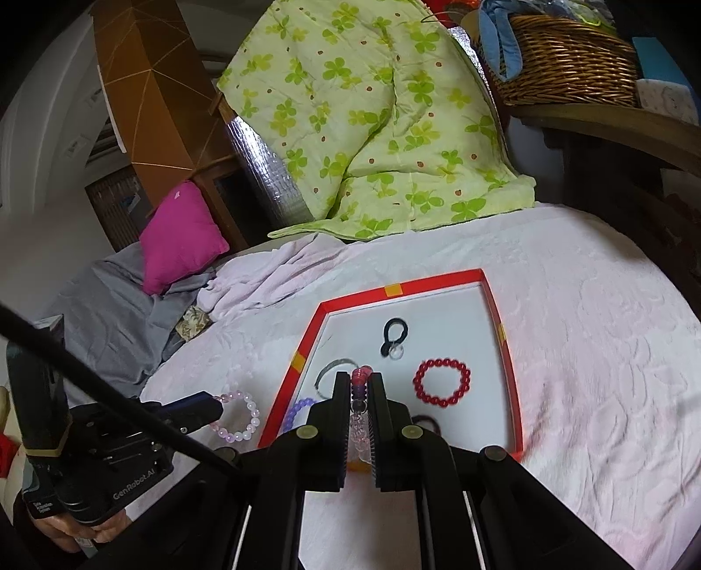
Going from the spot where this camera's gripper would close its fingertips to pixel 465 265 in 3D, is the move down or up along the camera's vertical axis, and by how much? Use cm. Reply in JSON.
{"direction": "up", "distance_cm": 11.1}

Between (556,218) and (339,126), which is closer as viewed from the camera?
(556,218)

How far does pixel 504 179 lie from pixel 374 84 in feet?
1.642

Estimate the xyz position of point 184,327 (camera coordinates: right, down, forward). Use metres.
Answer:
(-0.516, 0.056, 0.696)

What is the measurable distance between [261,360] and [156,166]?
1046 millimetres

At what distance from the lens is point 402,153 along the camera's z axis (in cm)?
72.0

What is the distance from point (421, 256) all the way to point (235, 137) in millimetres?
973

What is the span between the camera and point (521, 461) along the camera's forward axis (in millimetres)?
170

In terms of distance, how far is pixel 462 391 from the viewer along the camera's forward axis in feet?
0.817

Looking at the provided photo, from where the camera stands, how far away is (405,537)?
0.530 ft

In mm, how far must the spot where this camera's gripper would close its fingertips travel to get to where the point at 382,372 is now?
192

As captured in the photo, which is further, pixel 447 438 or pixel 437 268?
pixel 437 268

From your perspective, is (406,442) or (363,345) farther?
(363,345)

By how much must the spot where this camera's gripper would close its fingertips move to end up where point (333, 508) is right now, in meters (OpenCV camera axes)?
(-0.022, 0.153, 0.075)

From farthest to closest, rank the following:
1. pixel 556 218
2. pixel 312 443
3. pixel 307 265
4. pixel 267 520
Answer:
pixel 307 265 > pixel 556 218 > pixel 312 443 > pixel 267 520

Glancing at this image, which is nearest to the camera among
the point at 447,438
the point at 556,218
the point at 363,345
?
the point at 447,438

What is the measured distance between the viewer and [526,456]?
172 millimetres

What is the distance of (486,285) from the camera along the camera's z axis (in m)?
0.335

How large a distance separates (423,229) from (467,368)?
17.01 inches

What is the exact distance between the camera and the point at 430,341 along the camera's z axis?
321 mm

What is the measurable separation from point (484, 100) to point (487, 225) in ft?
1.576

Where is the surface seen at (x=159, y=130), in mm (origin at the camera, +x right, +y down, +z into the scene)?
(-795, -727, 685)

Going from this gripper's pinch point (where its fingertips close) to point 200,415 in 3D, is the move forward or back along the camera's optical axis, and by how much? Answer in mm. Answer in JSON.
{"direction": "forward", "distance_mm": 35}

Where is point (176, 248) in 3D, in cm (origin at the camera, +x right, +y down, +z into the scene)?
(-62.8, -21.4, 77.6)

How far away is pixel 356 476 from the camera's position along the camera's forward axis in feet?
0.735

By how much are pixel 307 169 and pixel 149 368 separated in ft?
2.776

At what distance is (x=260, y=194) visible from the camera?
104.3 centimetres
